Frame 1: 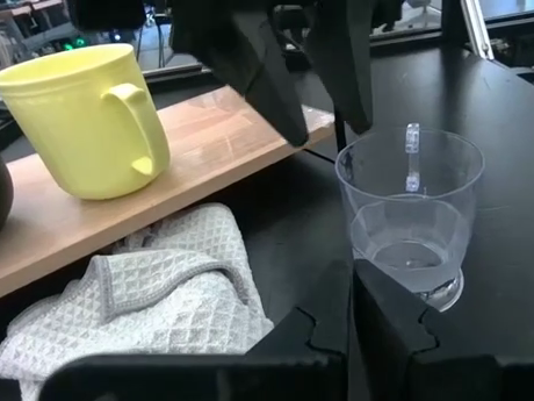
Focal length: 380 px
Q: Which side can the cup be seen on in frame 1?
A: right
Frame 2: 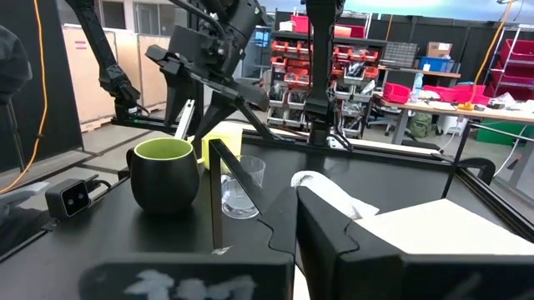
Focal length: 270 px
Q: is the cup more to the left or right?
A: left
